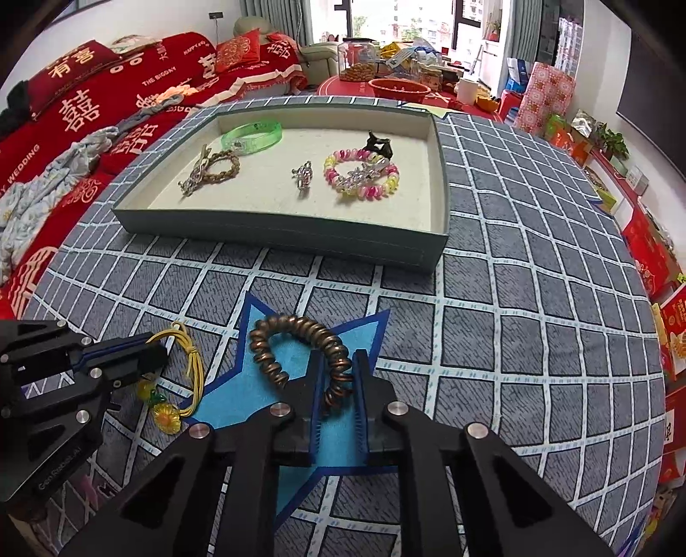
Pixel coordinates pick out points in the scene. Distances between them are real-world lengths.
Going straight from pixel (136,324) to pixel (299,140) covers 245 mm.
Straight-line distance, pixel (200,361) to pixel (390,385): 107 mm.
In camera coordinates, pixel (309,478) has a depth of 103 mm.
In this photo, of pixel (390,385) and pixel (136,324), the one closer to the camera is pixel (390,385).
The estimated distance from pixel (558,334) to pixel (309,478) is 177 mm.
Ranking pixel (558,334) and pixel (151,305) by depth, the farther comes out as pixel (151,305).
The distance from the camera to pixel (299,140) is 260 mm.
